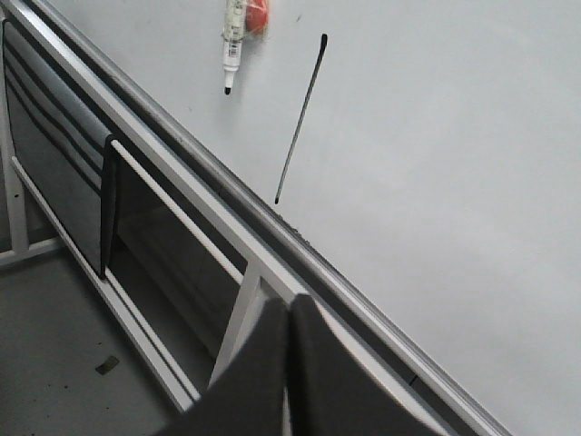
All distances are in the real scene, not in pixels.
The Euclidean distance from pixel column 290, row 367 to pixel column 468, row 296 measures 23.2 cm.
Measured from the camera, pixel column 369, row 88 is 30.3 cm away.
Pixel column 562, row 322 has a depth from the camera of 25.7 cm.
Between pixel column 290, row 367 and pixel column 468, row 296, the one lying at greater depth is pixel column 468, row 296.
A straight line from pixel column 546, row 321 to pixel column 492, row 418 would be 9.1 cm long.
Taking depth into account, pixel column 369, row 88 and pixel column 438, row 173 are 7.5 cm apart.
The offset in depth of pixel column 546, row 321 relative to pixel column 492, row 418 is -4.5 cm.
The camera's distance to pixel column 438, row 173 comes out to 28.4 cm.
